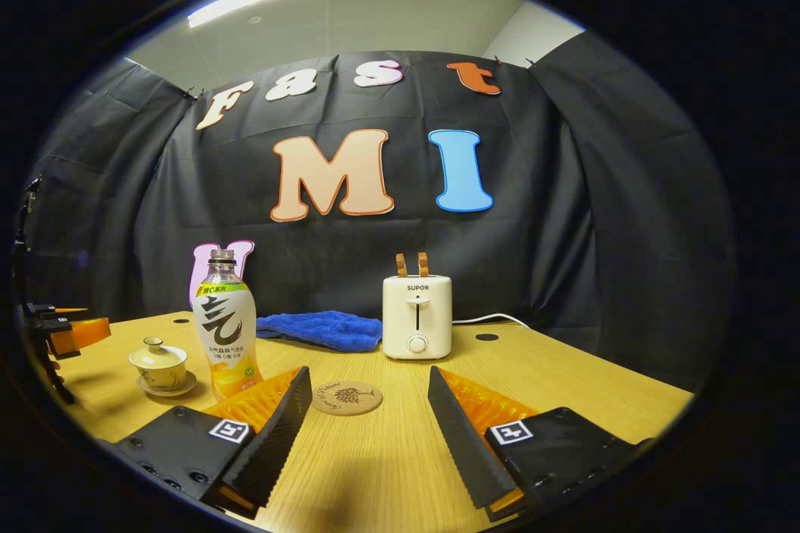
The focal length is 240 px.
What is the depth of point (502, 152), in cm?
72.1
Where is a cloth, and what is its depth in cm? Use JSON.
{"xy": [340, 330], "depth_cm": 53.4}
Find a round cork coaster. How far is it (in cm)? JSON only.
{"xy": [340, 397], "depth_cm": 28.1}
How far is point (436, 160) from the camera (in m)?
0.738
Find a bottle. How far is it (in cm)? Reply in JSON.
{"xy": [225, 315], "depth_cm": 19.5}
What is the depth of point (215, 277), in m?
0.205
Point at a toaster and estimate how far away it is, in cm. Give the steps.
Position in the image: (417, 296)
Edges: (382, 317), (451, 317)
Apparent size = 451 - 382 = 69 px
True size ≈ 12.6 cm
Depth = focal length · true size / apparent size = 240 · 12.6 / 69 = 43.8 cm
